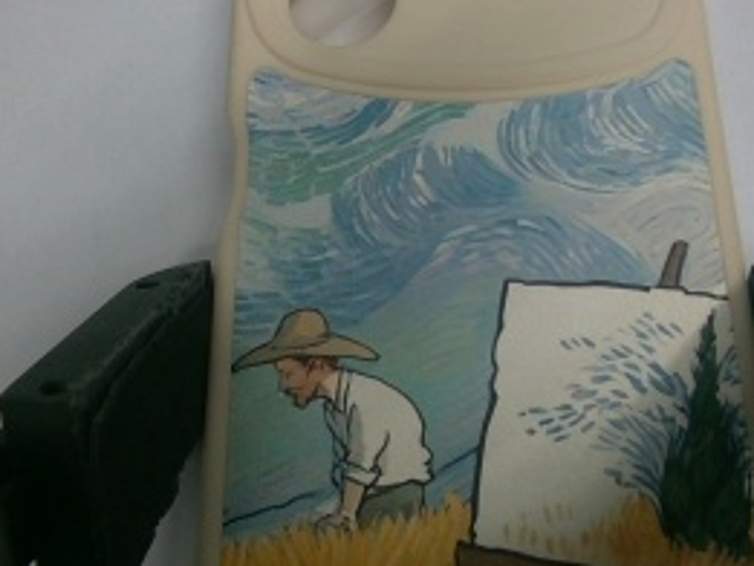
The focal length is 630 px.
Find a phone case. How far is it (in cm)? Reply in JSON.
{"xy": [486, 440], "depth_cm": 7.9}
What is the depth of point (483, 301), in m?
0.084
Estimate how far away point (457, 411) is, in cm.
8.0
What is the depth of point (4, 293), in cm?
10.9
